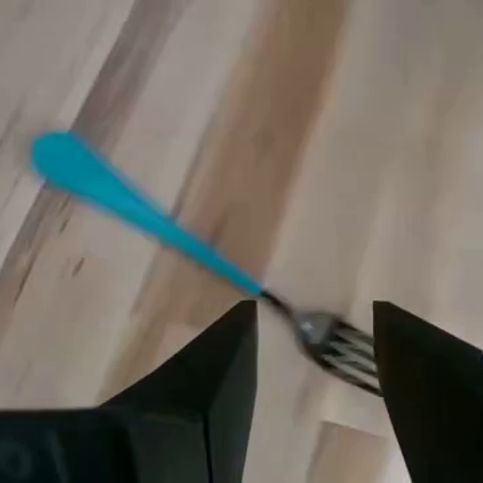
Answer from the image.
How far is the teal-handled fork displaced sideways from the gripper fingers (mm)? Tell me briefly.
82 mm to the left, approximately.
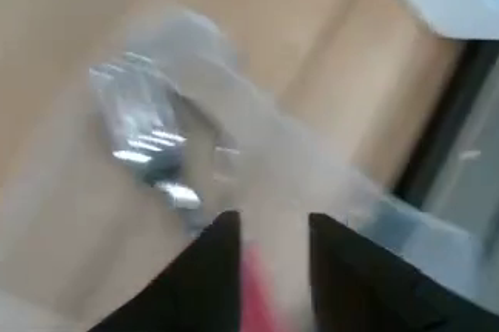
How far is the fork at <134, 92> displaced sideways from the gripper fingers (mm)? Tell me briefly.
58 mm to the left, approximately.
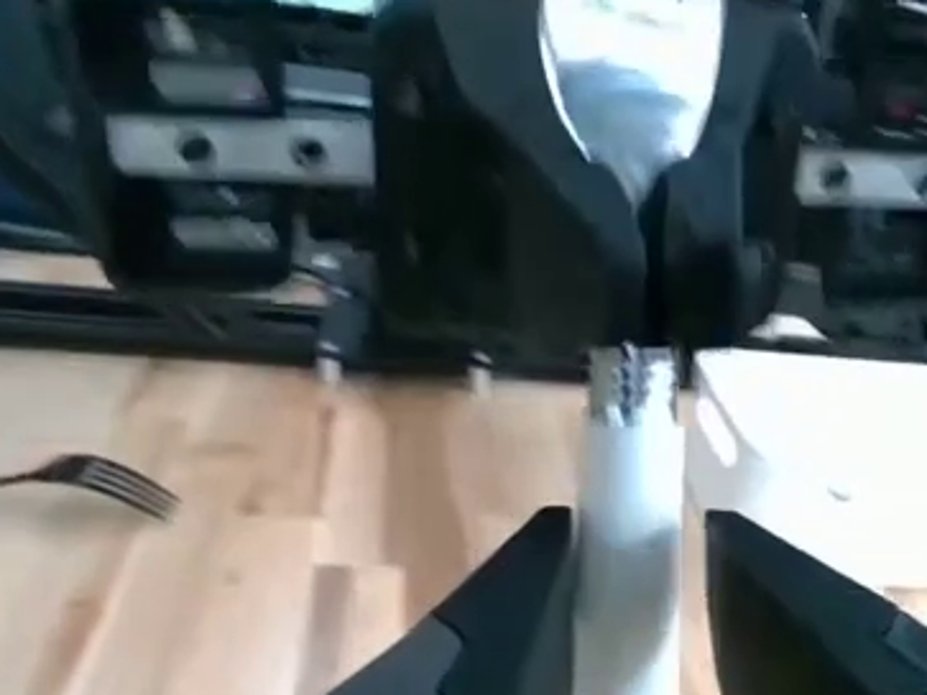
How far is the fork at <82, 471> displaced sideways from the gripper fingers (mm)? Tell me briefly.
259 mm to the left, approximately.
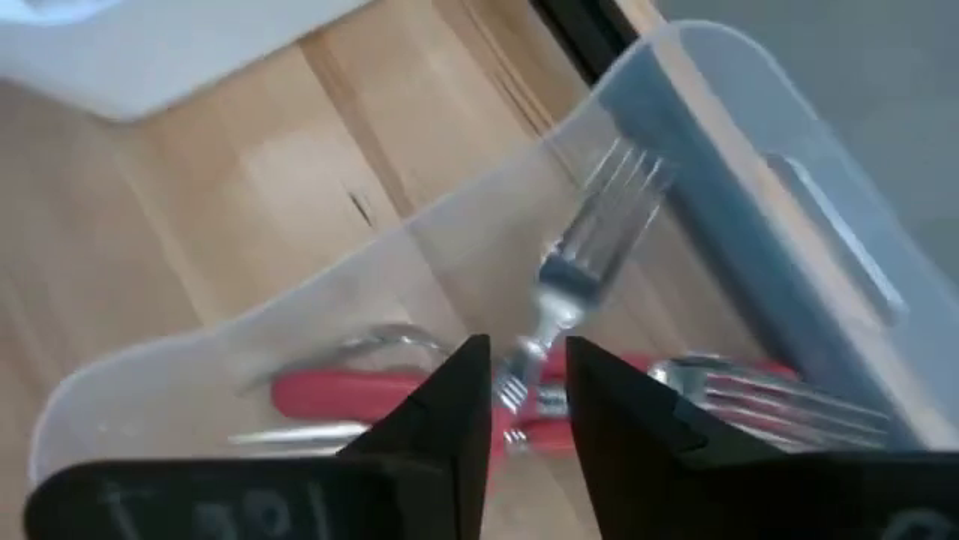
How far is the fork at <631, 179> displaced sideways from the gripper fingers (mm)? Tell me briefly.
45 mm to the right, approximately.
